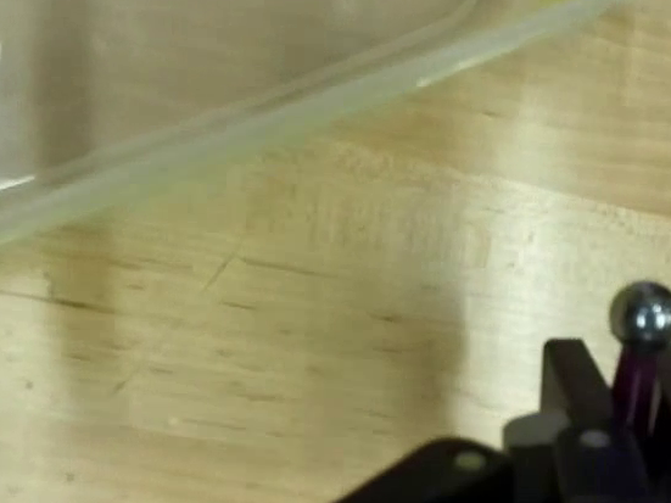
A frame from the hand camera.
In three-dimensional space, how far apart are the spot at x=570, y=267 and the spot at x=322, y=397? (Unit: cm) Leave out the unit.
Answer: 7.3
So how far away from us is the spot at x=652, y=76 in this picture? (Unit: cm) Leave out the unit.
Answer: 23.3
does the camera sit more than 34 cm from the spot at x=322, y=397
Answer: no
What is the depth value of the spot at x=222, y=119? (Unit: cm) Leave out the unit.
Answer: 22.0
Estimate depth: the spot at x=169, y=139. (Unit: cm) Leave out the unit.
Answer: 21.9
In the actual world, the spot at x=222, y=418 is how far from the spot at x=652, y=76? (Unit: cm) Leave out the unit.
Answer: 14.2
What is the depth value of the spot at x=222, y=418? (Unit: cm) Leave out the unit.
Answer: 21.8
